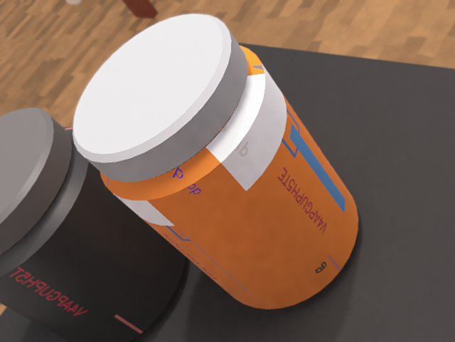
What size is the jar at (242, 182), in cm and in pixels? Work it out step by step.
Physical span ≈ 12.5 cm
Opposite edges: (113, 53), (335, 275)
Span in the image = √((335 − 113)² + (275 − 53)²) = 314 px
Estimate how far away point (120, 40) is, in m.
2.602
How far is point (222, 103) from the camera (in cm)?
18.4
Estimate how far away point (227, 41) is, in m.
0.191
